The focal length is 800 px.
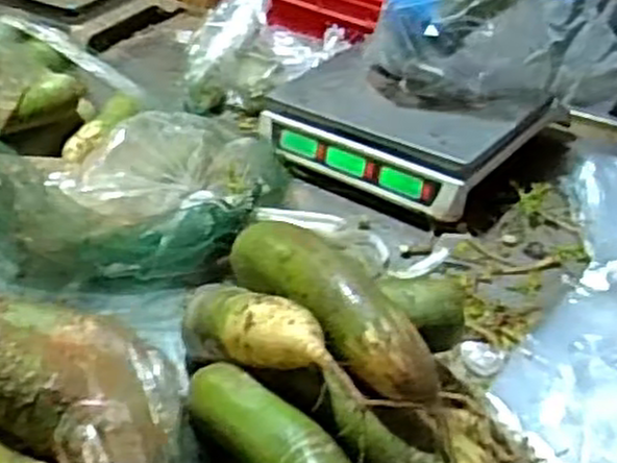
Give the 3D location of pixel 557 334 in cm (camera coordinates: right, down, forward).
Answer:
(25.0, 10.4, 84.6)

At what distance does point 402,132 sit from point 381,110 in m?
0.07

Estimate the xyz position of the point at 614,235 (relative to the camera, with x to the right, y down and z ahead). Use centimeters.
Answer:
(36.2, 0.4, 99.9)

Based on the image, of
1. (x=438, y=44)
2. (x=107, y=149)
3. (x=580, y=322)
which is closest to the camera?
(x=580, y=322)

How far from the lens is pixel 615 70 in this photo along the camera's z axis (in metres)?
1.28

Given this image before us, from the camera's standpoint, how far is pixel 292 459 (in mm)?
575

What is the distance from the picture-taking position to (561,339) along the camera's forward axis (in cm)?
83.7

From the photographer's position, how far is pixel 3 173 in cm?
100.4

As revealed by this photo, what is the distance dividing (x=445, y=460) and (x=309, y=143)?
62.6 centimetres

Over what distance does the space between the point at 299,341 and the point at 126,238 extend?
38.7 cm

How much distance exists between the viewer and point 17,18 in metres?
1.27

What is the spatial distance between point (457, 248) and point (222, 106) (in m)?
0.52

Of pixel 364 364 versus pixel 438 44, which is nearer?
pixel 364 364

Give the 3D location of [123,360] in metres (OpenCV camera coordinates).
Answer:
(-0.160, 0.111, 0.676)

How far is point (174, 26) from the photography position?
172.7 cm

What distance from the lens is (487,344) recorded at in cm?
85.7

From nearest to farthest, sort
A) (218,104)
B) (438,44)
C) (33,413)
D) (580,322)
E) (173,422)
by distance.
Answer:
1. (33,413)
2. (173,422)
3. (580,322)
4. (438,44)
5. (218,104)

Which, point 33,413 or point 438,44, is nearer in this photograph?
point 33,413

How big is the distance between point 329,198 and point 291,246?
1.439 ft

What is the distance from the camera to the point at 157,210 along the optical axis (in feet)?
3.12

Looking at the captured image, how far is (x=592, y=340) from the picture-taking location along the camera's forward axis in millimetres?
805

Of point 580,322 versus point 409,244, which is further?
point 409,244

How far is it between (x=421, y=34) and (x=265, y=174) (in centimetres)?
28.1
